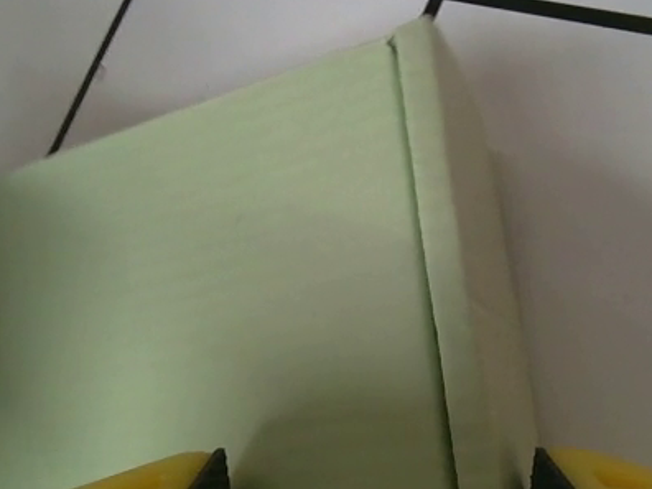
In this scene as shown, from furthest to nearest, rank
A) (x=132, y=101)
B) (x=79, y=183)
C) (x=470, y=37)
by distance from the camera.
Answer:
(x=132, y=101) → (x=470, y=37) → (x=79, y=183)

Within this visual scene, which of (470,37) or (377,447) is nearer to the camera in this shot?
(377,447)

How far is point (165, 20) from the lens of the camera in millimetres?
194

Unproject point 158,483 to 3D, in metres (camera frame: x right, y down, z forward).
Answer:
(-0.020, 0.029, 0.080)

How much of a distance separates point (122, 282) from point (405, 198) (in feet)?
0.181

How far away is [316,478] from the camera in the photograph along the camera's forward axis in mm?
92

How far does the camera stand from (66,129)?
0.200 meters

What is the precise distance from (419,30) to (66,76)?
0.142 m

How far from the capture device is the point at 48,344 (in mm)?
125

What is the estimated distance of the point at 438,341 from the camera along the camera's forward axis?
3.49 inches

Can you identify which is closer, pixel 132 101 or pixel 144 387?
pixel 144 387

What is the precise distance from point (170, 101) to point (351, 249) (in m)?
0.107

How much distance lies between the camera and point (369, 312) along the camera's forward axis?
94 millimetres

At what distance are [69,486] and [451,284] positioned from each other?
7.6cm

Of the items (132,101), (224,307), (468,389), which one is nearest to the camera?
(468,389)

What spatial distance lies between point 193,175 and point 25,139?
0.117 meters

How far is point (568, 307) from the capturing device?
12.5 cm

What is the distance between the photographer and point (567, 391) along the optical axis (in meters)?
0.121

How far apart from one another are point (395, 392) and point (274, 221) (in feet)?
0.112

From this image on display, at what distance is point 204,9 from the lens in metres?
0.189

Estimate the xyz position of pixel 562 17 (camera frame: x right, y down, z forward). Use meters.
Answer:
(0.053, -0.050, 0.141)

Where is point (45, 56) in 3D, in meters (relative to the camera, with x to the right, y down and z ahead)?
(-0.090, -0.060, 0.214)
